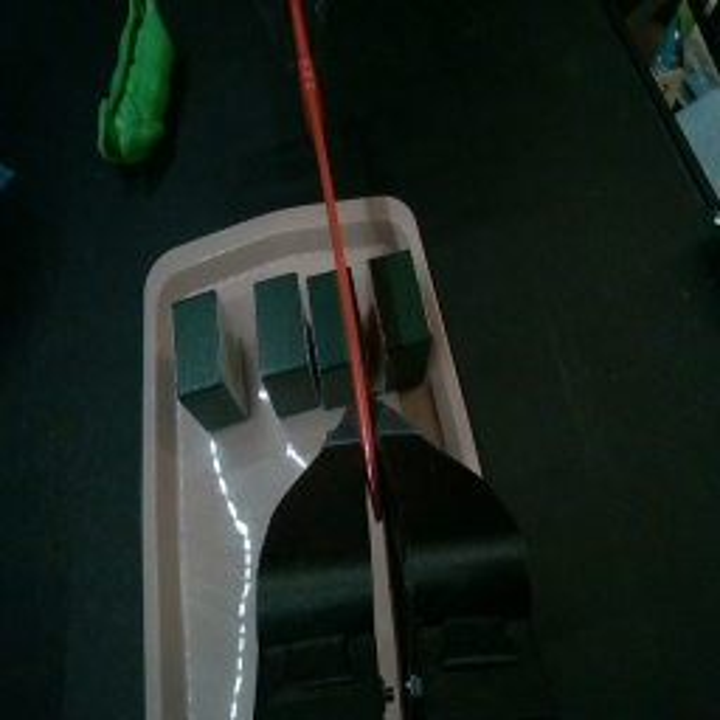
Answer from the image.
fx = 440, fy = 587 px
pixel of the tray	(x=175, y=423)
more remote of the spot at pixel (x=161, y=468) and the spot at pixel (x=136, y=99)	the spot at pixel (x=136, y=99)
